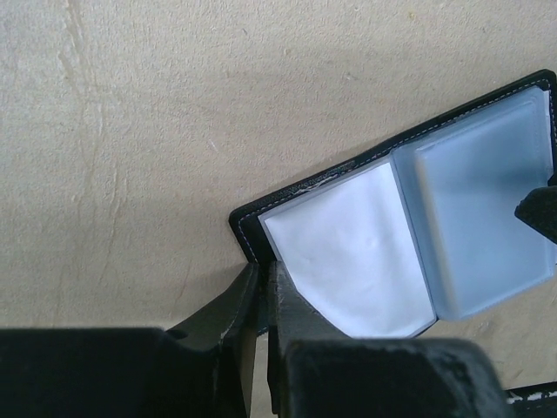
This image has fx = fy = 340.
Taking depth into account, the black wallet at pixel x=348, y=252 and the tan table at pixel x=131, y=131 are 101 mm apart.
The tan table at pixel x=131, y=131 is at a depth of 124 mm.
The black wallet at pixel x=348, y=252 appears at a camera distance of 152 mm.
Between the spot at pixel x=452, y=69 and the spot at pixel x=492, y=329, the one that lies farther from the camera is the spot at pixel x=492, y=329.
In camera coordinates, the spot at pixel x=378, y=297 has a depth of 160 mm.
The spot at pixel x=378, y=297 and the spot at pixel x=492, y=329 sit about 93 mm from each other.
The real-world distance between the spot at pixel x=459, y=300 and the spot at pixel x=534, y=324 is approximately 83 mm.
